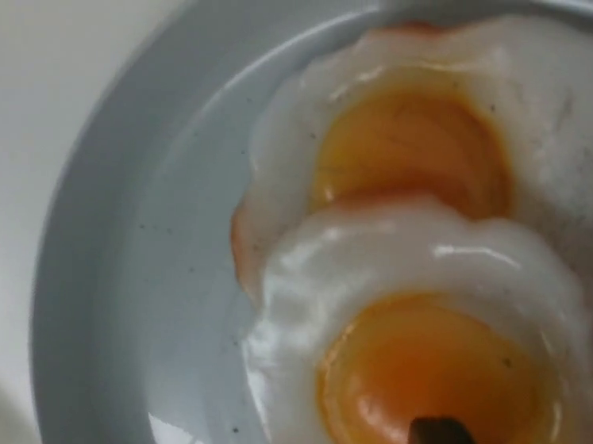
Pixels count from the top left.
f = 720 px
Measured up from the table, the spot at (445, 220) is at 18 mm.
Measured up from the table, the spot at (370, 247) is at 21 mm.
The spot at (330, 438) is 20 mm above the table.
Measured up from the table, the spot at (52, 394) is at 18 mm.
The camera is 145 mm above the table.
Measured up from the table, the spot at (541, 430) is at 20 mm.
